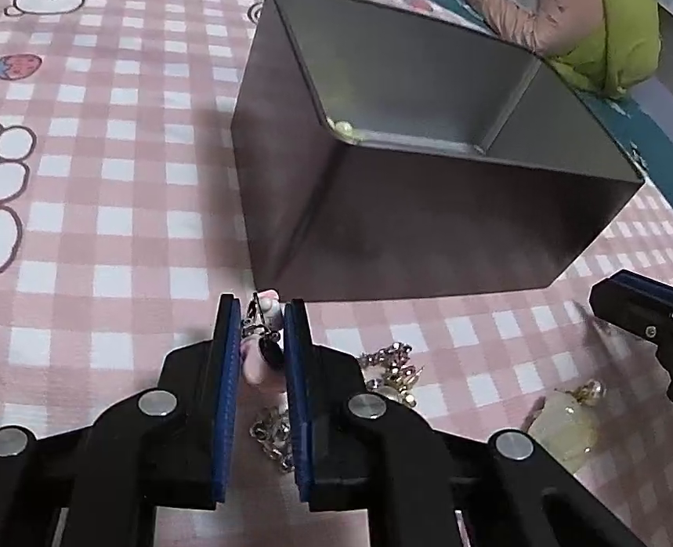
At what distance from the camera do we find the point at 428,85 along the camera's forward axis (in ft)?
0.69

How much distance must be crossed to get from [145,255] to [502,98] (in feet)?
0.62

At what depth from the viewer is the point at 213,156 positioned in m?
0.18

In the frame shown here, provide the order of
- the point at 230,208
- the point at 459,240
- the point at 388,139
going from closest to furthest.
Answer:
the point at 459,240, the point at 230,208, the point at 388,139

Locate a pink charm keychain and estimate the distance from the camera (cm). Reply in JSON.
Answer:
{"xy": [264, 353], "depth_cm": 12.7}

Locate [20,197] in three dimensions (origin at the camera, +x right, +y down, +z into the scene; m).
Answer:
(-0.108, -0.023, 0.138)

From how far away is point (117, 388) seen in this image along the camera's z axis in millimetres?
120

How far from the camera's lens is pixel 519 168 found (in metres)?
0.13

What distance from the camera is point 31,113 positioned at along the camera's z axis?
0.529ft

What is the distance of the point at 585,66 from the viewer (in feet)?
4.04

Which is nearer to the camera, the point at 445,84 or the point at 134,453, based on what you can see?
the point at 134,453

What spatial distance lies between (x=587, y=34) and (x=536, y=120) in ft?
4.23

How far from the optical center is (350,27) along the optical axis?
175mm

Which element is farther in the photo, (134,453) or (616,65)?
(616,65)

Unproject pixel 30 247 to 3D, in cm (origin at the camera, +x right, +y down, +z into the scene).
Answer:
(-9.7, -0.5, 13.1)

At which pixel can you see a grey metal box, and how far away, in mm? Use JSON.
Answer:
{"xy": [417, 188], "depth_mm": 124}

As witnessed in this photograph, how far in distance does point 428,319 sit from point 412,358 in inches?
0.75

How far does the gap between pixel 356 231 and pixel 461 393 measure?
73mm

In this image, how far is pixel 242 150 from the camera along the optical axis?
175 millimetres
